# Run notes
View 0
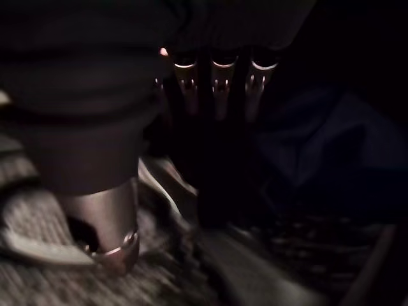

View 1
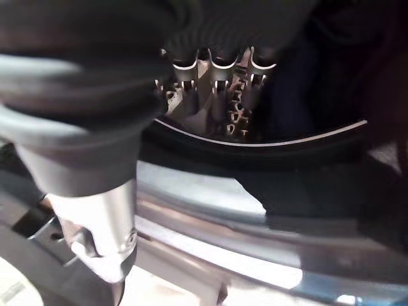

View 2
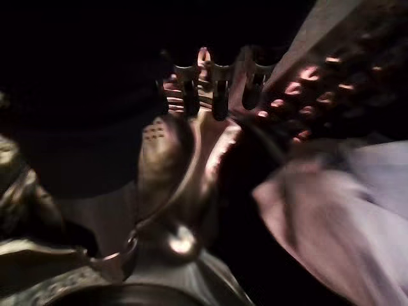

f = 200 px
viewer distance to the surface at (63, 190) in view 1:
6.3 centimeters
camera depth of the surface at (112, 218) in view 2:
10.4 centimeters
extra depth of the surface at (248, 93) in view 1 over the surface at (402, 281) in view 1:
5.2 centimeters
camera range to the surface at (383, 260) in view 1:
10.2 centimeters
